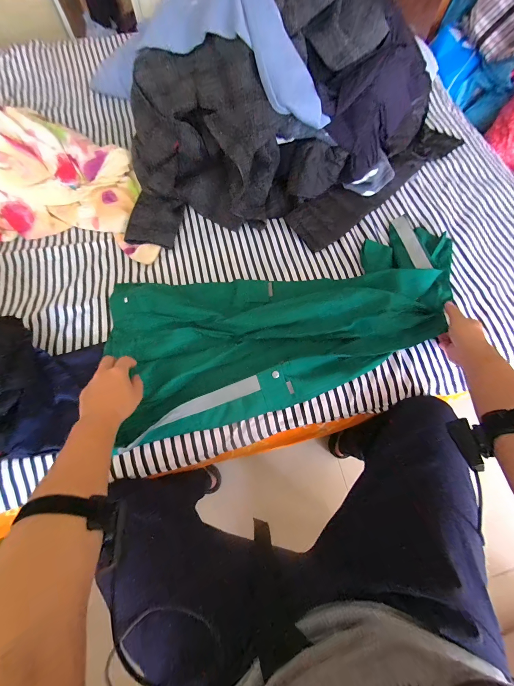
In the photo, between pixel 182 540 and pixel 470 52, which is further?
pixel 470 52

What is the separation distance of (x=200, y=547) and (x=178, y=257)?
620 millimetres

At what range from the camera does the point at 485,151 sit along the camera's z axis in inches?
31.74

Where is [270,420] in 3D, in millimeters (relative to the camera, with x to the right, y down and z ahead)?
(28, 156, 547)

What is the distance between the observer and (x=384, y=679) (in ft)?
0.85

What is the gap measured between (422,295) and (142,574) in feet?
2.30

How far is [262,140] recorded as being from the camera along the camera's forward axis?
635 mm

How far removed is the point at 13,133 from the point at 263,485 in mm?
1233

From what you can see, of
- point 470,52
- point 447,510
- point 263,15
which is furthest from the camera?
point 470,52

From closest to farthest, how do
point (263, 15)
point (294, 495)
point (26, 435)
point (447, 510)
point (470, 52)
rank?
point (447, 510)
point (26, 435)
point (263, 15)
point (294, 495)
point (470, 52)

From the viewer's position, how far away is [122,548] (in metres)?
0.41

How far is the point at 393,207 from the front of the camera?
74.5cm

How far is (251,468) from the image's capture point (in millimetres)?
955

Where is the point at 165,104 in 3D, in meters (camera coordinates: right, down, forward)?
(-0.209, -0.542, 0.616)

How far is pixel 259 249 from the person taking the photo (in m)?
0.71

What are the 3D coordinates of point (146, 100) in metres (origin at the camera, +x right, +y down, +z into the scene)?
(-0.254, -0.559, 0.625)

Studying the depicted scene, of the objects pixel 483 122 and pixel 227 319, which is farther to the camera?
pixel 483 122

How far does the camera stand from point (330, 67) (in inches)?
24.70

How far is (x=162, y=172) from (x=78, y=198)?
0.25 meters

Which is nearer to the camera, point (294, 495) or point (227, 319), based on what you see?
point (227, 319)

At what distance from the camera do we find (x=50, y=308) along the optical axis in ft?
2.12

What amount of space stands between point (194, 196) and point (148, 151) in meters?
0.15

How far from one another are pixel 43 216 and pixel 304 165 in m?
0.70
